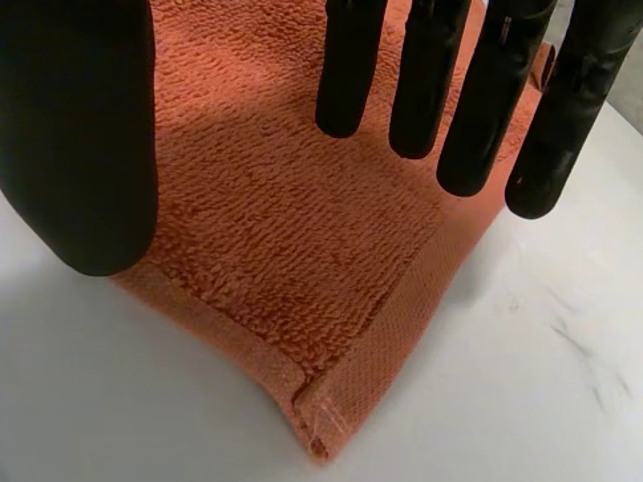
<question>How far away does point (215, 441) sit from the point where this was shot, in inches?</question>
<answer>Approx. 3.9 in.</answer>
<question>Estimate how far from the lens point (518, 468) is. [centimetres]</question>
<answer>Approx. 13.2 cm.</answer>
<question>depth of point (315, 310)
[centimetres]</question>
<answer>Approx. 12.6 cm.</answer>
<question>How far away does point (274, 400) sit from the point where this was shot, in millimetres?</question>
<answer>Approx. 110 mm.</answer>
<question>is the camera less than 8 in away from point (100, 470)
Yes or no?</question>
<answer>Yes.</answer>
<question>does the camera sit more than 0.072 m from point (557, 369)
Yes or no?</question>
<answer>Yes.</answer>
